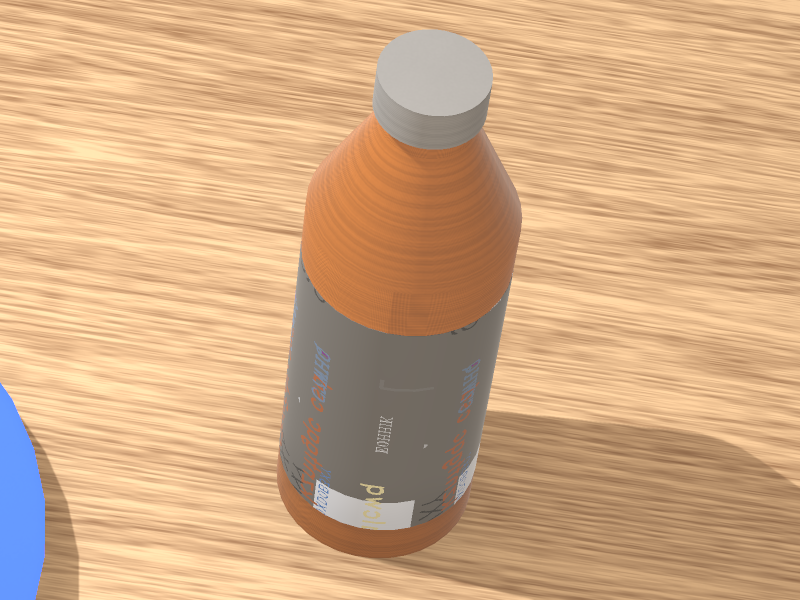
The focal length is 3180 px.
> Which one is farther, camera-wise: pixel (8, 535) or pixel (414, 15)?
pixel (414, 15)
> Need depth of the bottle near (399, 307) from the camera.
0.84 m
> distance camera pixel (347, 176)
0.84 m
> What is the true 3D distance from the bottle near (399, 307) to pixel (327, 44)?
0.24 m
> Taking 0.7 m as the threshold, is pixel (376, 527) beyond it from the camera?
yes
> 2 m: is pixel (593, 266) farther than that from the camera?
no
